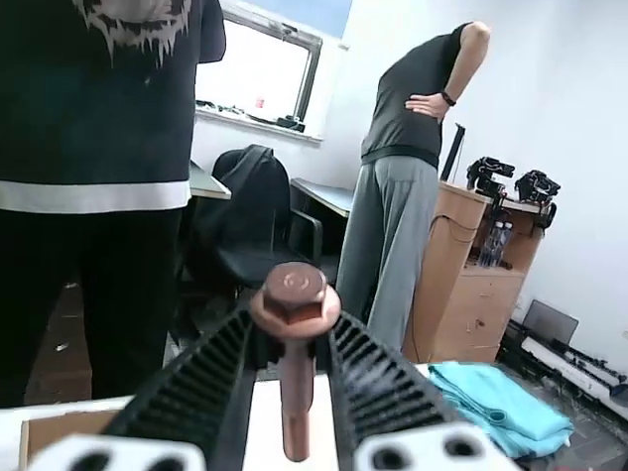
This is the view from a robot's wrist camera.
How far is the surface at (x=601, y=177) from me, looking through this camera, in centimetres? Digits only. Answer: 238.9
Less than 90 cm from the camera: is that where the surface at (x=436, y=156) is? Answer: no
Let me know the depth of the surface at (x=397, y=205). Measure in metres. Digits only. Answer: 1.408
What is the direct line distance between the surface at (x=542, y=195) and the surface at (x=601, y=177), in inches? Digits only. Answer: 30.3
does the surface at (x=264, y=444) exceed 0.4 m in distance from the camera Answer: yes
